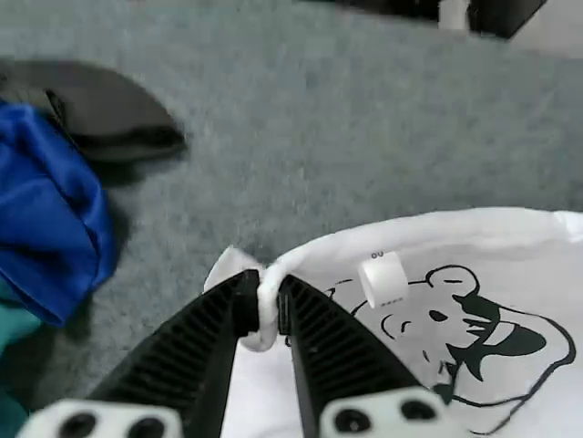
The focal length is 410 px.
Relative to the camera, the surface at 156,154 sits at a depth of 29.9 cm.
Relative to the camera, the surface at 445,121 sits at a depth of 33.1 cm.
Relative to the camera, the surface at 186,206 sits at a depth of 29.4 cm.
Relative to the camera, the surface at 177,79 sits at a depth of 32.0 cm.
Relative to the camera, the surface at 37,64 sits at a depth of 30.3 cm.
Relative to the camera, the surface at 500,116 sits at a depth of 33.6 cm.
